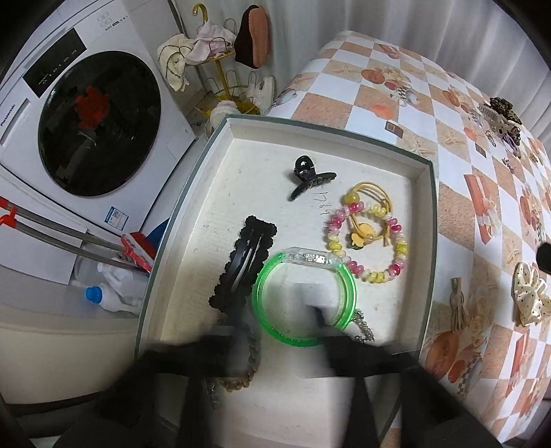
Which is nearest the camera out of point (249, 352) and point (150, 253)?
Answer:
point (249, 352)
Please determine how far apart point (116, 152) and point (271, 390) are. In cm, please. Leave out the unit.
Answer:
79.9
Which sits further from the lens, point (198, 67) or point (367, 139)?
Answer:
point (198, 67)
